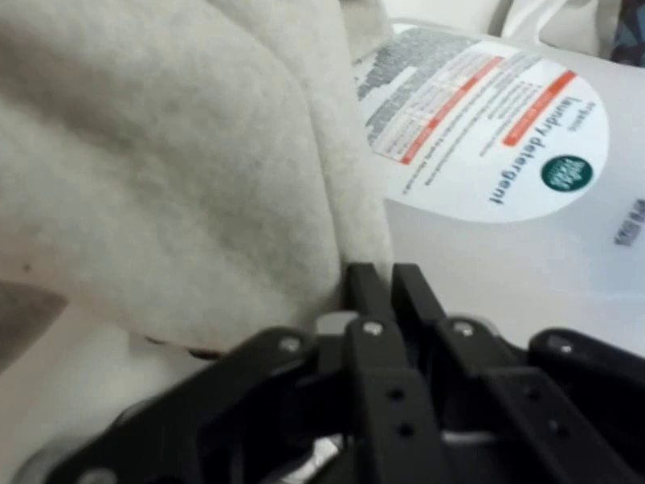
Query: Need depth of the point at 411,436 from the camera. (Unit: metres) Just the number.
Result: 0.088
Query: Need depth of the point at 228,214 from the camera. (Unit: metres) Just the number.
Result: 0.143
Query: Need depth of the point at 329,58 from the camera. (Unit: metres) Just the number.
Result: 0.161
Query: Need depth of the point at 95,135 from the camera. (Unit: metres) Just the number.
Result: 0.128
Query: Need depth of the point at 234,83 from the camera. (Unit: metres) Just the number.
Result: 0.134
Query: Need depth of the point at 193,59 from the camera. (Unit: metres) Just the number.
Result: 0.130
